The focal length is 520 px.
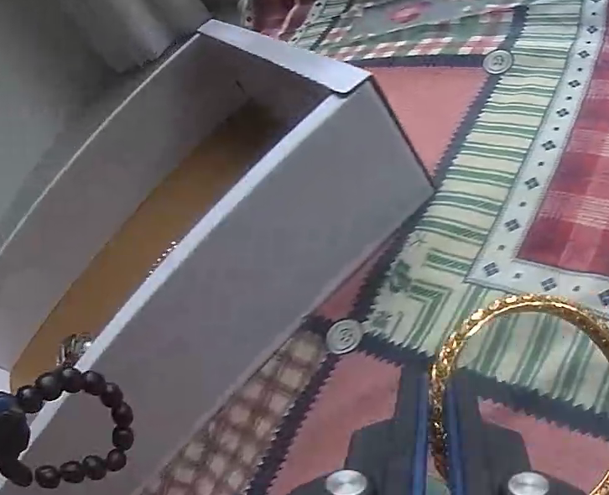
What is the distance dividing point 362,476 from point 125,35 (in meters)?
1.03

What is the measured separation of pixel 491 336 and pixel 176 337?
0.17 m

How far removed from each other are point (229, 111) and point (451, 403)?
0.50 metres

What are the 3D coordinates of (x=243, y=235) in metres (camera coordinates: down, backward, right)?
(-0.006, -0.279, -0.033)

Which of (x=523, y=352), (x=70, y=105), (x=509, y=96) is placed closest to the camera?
(x=523, y=352)

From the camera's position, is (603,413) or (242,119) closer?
(603,413)

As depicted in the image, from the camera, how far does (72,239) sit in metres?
0.54

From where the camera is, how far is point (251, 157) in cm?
48.1

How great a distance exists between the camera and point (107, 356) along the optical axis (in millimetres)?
270

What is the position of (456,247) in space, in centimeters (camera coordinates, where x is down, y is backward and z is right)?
(0.0, -29.3, 8.9)

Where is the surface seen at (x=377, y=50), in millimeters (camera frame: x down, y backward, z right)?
(-191, -472, 64)

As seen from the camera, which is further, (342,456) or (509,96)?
(509,96)

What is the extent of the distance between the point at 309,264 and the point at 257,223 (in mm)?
49

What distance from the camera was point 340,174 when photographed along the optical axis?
0.29 meters

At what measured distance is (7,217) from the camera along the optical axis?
3.377 feet

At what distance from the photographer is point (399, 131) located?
0.29 m

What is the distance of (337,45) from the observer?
524 mm

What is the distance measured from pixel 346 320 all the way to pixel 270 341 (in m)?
0.05

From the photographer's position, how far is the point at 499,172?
0.31 metres

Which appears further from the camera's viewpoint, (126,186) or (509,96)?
(126,186)

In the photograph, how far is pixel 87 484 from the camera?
0.30 meters

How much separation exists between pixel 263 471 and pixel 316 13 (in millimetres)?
543

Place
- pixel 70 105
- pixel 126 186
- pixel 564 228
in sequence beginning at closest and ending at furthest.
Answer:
pixel 564 228 < pixel 126 186 < pixel 70 105
